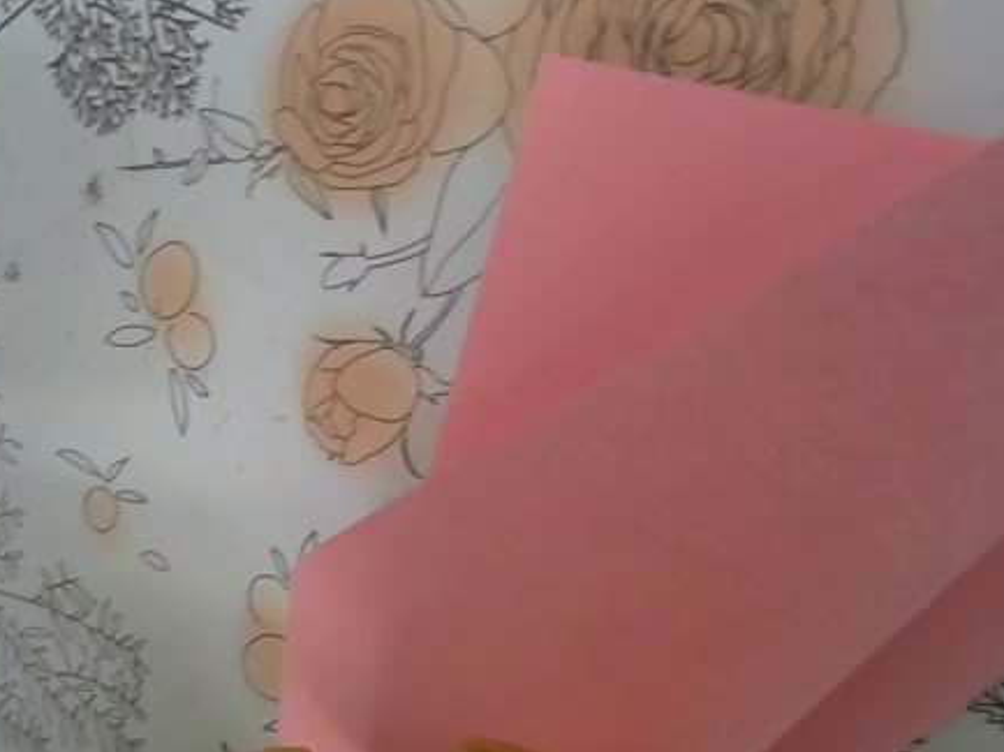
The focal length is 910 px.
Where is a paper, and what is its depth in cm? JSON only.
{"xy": [808, 461], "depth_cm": 6.6}
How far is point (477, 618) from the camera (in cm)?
8.0
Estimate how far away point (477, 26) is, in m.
0.106
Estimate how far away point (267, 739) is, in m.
0.142
